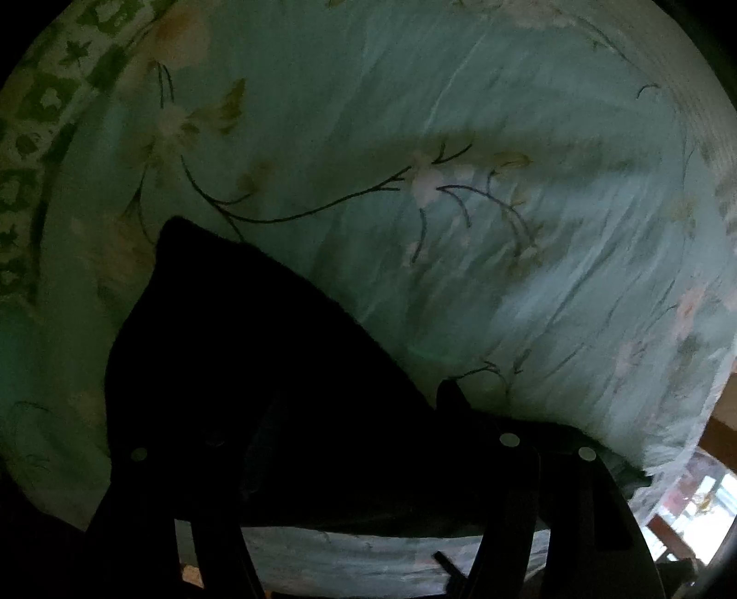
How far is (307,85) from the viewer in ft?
0.40

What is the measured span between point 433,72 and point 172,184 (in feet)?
0.56

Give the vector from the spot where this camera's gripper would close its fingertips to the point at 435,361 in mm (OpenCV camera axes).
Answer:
(43, -2, 41)

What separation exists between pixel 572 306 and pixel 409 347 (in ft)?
0.43

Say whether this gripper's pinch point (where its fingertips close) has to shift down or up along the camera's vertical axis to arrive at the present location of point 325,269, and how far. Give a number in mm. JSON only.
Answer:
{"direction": "up", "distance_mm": 56}

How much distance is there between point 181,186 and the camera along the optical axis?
0.439ft

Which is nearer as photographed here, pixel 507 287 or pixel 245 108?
pixel 245 108

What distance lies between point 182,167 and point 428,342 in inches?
7.39

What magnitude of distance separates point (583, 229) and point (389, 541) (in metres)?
0.32

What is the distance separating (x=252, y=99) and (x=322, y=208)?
83 mm

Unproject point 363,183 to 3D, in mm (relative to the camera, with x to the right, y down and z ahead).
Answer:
(-1, -67, 142)

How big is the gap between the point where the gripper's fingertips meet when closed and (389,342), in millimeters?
42

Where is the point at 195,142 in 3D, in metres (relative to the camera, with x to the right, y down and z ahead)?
(-0.104, -0.101, 0.127)

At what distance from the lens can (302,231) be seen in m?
0.15

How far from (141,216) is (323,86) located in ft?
0.46

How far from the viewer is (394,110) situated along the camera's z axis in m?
0.13

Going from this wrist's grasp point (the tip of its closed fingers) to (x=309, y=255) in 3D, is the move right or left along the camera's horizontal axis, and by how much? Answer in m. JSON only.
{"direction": "left", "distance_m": 0.031}

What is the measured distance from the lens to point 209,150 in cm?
13.0

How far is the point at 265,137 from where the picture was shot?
0.430 ft

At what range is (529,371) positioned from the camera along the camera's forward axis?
7.14 inches

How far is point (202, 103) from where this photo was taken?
0.392 feet

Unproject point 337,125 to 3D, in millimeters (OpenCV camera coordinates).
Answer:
(-16, -100, 131)

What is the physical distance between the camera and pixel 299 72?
11.9 centimetres
